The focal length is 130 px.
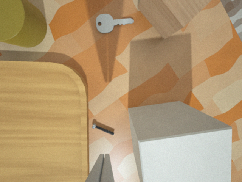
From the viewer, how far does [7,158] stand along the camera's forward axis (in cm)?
15.4

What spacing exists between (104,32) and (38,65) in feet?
0.250

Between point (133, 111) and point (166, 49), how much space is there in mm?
80

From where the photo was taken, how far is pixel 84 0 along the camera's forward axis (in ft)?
0.432

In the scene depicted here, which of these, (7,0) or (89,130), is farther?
(89,130)

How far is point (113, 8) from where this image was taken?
13.4 cm

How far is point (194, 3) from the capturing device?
96mm

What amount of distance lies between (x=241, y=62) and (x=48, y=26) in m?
0.222

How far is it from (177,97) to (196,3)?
9.4 cm

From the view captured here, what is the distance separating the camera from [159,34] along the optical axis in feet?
0.461

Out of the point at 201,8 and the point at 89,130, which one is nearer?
the point at 201,8

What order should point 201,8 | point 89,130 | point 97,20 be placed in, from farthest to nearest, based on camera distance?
1. point 89,130
2. point 97,20
3. point 201,8

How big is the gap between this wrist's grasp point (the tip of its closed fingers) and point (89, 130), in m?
0.063

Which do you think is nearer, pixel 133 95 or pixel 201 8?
pixel 201 8

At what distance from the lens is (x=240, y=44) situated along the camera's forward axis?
0.146 m

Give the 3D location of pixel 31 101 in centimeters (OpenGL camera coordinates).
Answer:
(-10.1, -1.2, -14.4)

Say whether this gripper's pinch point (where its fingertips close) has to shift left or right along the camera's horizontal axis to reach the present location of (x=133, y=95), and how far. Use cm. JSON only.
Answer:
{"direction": "right", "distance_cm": 2.7}

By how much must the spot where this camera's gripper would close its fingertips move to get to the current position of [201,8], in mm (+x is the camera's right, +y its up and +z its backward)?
(74, 116, 1)

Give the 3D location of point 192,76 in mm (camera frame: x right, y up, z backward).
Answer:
(84, 17, -150)

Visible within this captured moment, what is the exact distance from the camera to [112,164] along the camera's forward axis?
165 mm

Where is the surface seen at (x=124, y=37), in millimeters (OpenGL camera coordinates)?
(4, 59, -139)

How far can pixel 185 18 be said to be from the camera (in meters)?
0.098

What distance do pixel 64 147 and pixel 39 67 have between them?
9.6 centimetres

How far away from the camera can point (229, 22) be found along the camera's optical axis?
0.464ft

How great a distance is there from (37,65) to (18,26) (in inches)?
1.50

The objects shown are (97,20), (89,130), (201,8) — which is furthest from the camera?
(89,130)
